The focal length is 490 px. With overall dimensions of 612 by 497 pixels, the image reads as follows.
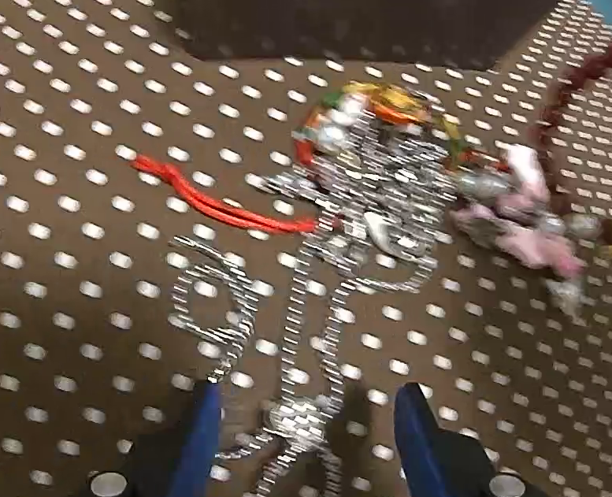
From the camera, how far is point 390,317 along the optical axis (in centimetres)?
15.4

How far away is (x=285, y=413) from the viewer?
13.1 centimetres

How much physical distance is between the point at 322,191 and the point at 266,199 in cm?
1.9

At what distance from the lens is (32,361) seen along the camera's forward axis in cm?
11.4

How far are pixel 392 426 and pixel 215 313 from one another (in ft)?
0.210

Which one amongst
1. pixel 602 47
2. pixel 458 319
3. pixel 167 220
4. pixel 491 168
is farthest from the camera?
pixel 602 47

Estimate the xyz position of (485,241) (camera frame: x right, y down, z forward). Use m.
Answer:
(0.067, -0.003, 0.173)

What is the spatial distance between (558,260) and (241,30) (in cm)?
14.6

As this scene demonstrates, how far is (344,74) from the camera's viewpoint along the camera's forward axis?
0.587ft

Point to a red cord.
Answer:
(213, 203)

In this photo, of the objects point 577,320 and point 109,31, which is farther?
point 577,320

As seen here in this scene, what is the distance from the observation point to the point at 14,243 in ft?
0.401

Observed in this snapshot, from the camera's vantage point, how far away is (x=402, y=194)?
0.167m

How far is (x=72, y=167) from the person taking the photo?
0.443ft

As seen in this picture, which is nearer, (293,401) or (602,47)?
(293,401)

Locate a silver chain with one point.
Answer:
(306, 380)

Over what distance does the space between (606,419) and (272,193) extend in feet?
0.544

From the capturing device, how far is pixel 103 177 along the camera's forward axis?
13.7 cm

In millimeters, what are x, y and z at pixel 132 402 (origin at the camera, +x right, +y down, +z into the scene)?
(-47, 41, 120)
